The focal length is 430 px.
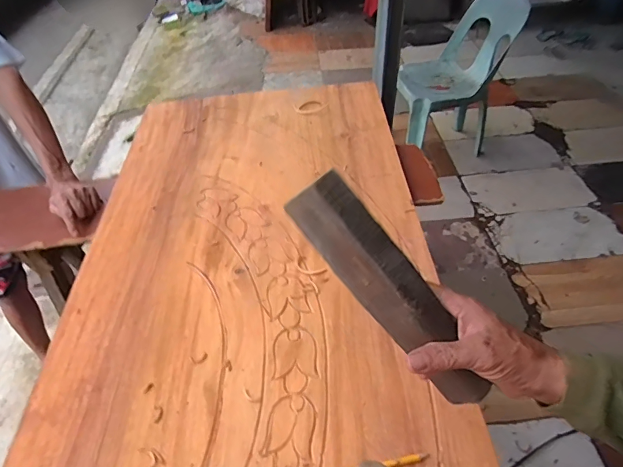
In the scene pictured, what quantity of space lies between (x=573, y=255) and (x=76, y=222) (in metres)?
1.90

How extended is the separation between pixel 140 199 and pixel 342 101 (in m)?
0.52

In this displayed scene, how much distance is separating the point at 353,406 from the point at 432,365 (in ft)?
0.67

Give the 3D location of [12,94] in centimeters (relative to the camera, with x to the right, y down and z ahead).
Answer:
(-60.9, -28.5, 86.8)

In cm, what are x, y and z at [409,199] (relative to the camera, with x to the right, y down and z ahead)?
(18.2, -6.4, 78.5)

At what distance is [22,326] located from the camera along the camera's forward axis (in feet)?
4.65

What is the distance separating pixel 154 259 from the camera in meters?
0.74

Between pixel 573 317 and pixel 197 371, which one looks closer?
pixel 197 371

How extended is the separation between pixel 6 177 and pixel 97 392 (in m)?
0.79

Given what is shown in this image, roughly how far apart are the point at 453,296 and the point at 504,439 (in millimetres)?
1180

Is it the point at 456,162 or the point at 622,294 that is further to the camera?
the point at 456,162

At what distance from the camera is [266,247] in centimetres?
73.5

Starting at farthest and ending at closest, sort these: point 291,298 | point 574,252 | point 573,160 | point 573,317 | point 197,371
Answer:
point 573,160 > point 574,252 > point 573,317 > point 291,298 > point 197,371

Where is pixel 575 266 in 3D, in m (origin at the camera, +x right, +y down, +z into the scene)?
(1.135, 0.139, 1.822)

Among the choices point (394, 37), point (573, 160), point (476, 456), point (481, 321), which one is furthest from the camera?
point (573, 160)

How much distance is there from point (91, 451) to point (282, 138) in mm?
663

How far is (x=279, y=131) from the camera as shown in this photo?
96.0 cm

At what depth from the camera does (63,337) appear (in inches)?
25.46

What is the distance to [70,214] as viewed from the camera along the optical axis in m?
0.83

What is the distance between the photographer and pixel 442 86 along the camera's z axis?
2199 millimetres

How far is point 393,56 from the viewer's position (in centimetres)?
112.2

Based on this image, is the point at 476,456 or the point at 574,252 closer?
the point at 476,456

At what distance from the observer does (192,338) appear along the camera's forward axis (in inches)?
24.71
